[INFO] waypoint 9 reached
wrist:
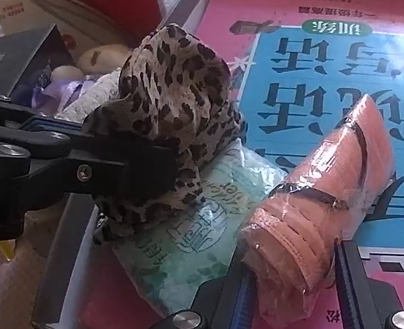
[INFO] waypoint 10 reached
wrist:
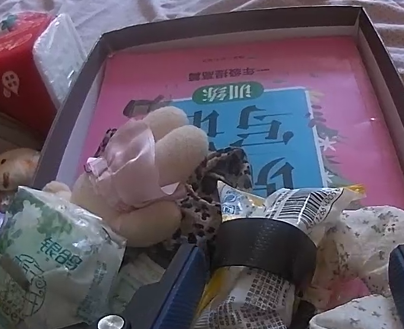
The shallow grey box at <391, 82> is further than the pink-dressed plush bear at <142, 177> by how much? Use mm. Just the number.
53
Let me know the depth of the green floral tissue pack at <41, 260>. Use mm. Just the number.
133
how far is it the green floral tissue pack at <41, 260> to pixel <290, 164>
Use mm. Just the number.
147
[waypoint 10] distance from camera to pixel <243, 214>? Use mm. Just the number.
133
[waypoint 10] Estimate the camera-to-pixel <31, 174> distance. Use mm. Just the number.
239
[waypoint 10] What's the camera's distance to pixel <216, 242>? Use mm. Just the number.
132
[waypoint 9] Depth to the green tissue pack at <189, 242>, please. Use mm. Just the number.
139
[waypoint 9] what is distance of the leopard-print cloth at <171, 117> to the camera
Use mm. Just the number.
129
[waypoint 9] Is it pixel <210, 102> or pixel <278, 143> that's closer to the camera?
pixel <210, 102>
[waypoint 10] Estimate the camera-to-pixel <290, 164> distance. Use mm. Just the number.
212
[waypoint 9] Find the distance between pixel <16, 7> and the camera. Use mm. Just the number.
280
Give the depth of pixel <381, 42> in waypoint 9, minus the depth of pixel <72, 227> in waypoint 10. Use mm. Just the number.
85
